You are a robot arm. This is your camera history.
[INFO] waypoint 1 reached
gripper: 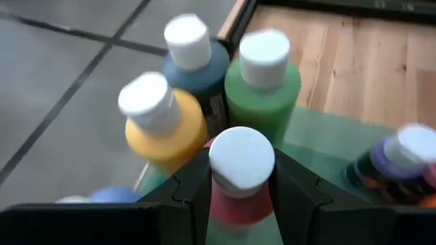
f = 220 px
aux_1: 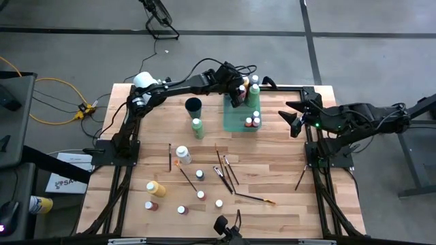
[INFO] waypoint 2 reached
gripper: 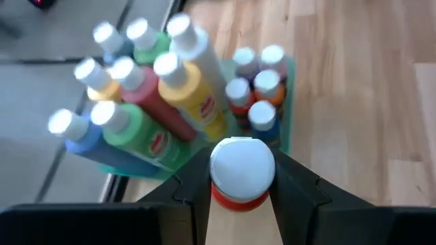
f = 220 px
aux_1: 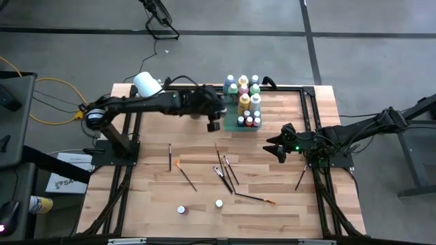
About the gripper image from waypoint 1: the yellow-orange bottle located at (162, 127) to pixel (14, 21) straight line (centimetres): 282.1
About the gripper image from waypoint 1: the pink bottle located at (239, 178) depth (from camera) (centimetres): 9.3
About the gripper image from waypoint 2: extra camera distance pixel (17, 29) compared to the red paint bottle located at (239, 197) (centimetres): 239.5
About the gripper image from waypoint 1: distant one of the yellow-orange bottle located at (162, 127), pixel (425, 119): pixel (425, 119)
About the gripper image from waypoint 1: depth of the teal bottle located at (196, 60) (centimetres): 13.9
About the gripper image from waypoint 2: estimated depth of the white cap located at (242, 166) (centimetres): 9.1
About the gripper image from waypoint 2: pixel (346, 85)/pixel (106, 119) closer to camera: pixel (106, 119)
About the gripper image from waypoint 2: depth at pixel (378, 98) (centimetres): 30.9
